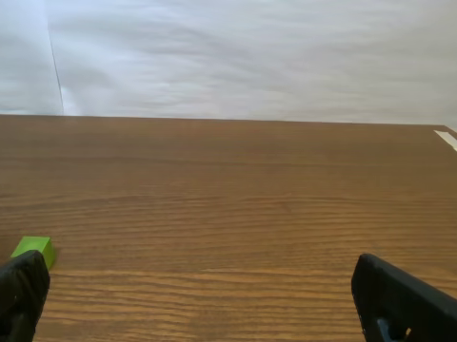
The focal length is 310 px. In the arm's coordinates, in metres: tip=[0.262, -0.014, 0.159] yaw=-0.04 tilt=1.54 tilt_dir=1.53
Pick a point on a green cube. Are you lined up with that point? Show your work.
Green cube: at (31, 242)
Going straight down, the gripper lands: below the image
Gap right in the image ≈ -0.160 m
Gap up in the image ≈ 0.155 m
Image right, in the arm's axes = (cos(yaw), sin(yaw)) = (cos(-0.04), sin(-0.04)) = (0.999, -0.040)
Image up, in the arm's axes = (-sin(yaw), cos(yaw)) = (0.040, 0.999)
Move = gap right × image right + gap up × image up = -0.160 × (0.999, -0.040) + 0.155 × (0.040, 0.999) = (-0.154, 0.161) m
Goal = tip + move = (0.262, -0.014) + (-0.154, 0.161) = (0.108, 0.147) m
Distance to move = √((-0.154)² + 0.161²) = 0.223 m
Lined up (within 0.02 m)? 0.223 ≥ 0.02, so no
